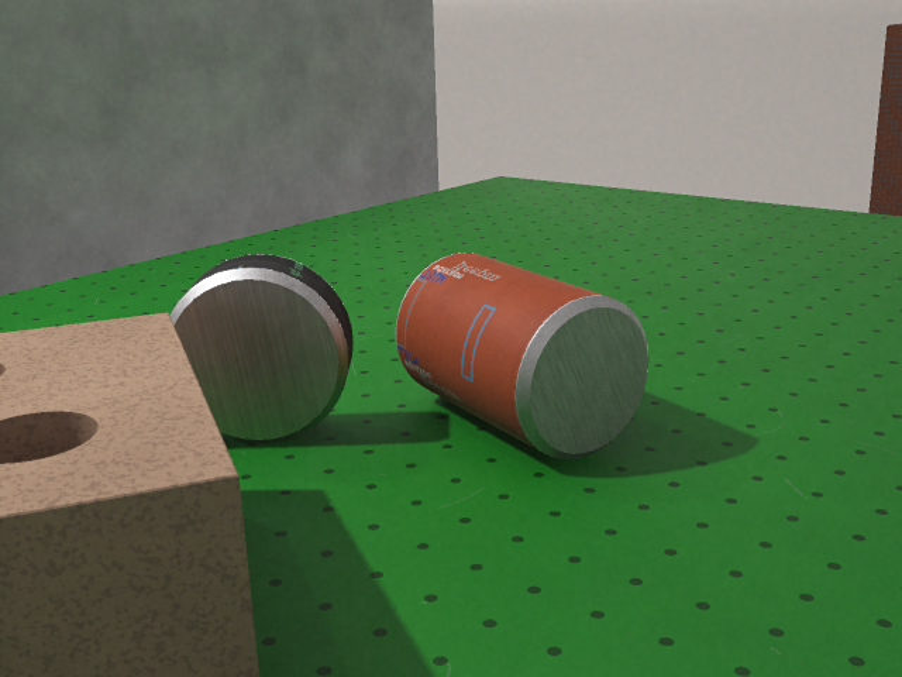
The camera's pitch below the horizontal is 18 deg.
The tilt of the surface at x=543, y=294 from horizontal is 13 deg.
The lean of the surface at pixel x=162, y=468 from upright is 90 deg.
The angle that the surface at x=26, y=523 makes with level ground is 90 deg.
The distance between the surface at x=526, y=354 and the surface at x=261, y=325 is 0.122 meters.
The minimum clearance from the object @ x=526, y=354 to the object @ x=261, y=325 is 0.025 meters.
